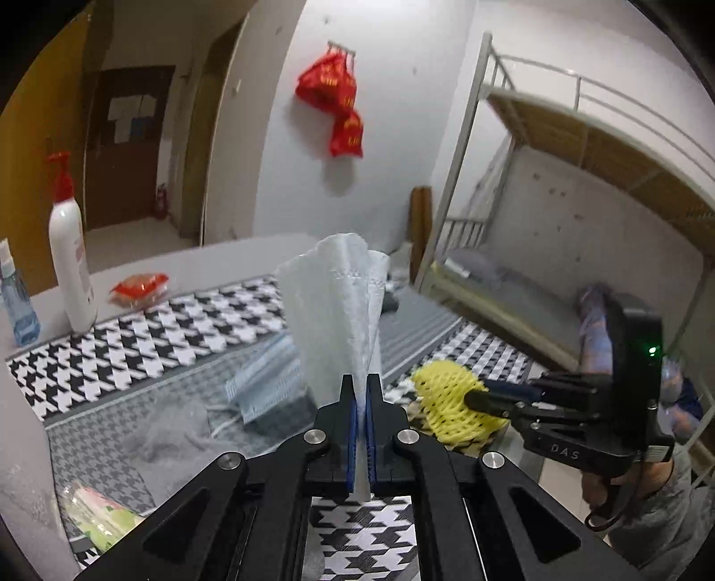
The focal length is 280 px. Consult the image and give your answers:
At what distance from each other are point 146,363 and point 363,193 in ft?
5.747

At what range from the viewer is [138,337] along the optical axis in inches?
8.85

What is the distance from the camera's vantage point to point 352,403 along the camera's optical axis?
98mm

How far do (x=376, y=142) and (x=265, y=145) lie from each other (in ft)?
2.609

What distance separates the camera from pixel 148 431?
150 millimetres

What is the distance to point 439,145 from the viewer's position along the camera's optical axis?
2.031 m

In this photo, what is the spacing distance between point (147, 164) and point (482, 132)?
3711 mm

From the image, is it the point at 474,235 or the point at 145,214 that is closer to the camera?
the point at 474,235

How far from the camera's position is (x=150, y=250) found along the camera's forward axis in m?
1.944

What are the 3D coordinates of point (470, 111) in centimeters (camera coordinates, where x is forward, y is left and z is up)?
(99.1, -53.4, 96.0)

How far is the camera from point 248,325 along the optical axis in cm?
29.3

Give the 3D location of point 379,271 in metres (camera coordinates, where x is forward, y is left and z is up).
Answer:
(0.122, -0.009, 0.018)

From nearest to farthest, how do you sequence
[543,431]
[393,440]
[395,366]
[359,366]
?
[393,440], [359,366], [543,431], [395,366]

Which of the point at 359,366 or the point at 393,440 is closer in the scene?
the point at 393,440

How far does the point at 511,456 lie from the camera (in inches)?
8.15

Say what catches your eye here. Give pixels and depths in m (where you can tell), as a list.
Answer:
- folded white tissue (333, 304): 0.113 m
- net (443, 402)
- pump bottle (72, 259)
- counter (134, 331): 0.230 m

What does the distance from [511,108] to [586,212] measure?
3.398ft

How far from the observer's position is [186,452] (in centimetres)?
14.9
